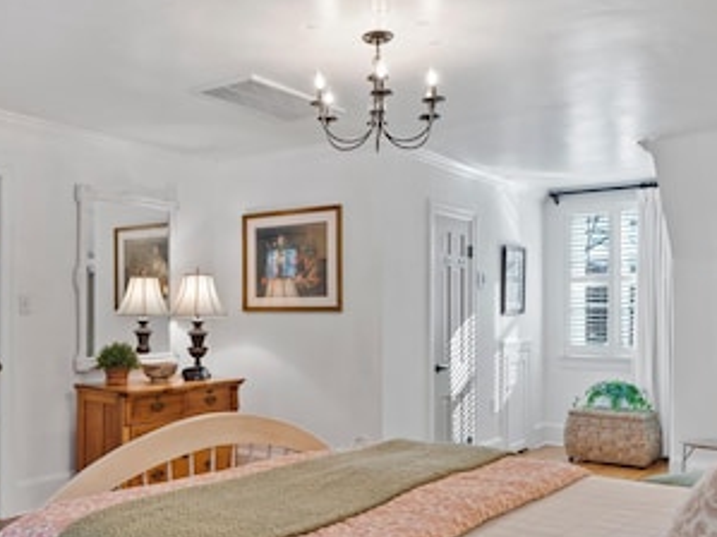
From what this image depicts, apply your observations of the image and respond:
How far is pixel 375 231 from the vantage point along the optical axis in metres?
5.56

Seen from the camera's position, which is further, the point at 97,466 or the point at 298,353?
the point at 298,353

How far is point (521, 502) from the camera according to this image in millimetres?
2174

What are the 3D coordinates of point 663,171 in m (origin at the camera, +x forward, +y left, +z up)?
(5.56, -1.86, 0.59)

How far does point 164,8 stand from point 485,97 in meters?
1.97

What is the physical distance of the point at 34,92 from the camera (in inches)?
160

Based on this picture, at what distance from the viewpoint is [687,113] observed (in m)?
4.94

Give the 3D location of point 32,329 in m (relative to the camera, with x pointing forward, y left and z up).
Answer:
(4.58, 1.88, -0.35)

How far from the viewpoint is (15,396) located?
4.45 metres

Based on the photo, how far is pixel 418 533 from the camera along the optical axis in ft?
5.69

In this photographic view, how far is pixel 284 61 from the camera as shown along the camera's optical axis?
3.72m

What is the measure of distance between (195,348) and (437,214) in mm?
2027

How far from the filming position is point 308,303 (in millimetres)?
5699

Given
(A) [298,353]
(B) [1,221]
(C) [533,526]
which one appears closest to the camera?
(C) [533,526]

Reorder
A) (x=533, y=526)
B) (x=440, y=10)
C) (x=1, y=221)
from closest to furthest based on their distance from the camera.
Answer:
(x=533, y=526)
(x=440, y=10)
(x=1, y=221)

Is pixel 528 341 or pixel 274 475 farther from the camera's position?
pixel 528 341

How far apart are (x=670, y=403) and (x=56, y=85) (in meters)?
5.17

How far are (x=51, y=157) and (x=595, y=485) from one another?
3613 millimetres

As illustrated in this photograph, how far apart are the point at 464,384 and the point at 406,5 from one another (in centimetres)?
385

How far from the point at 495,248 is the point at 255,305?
2.21 m

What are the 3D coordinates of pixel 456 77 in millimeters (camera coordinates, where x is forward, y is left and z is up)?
(4117, -445, 892)

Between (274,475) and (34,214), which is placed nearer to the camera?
(274,475)

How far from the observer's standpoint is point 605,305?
7.53 meters
